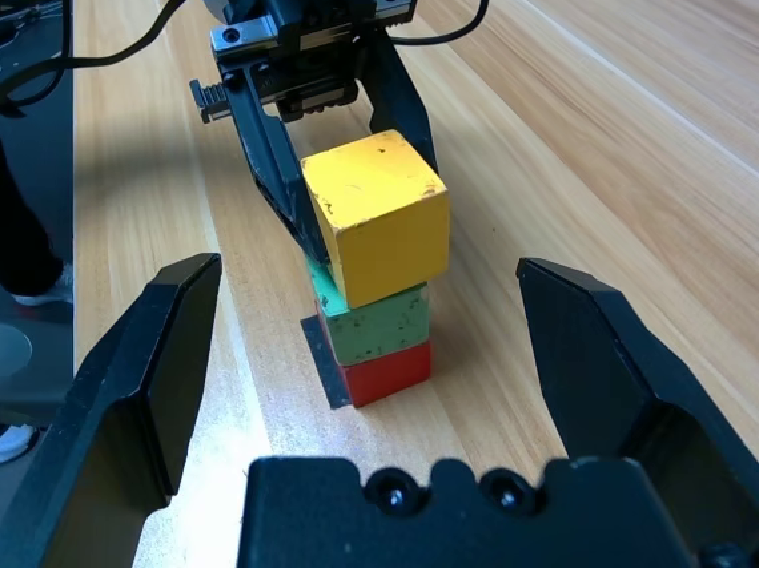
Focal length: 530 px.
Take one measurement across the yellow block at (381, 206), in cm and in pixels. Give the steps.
True span ≈ 5.7 cm
Opposite edges: (359, 140), (408, 289)
Apparent span = √((408 - 359)² + (289 - 140)²) = 157 px
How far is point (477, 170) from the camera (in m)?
0.327
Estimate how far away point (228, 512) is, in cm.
22.0
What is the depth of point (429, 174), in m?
0.175
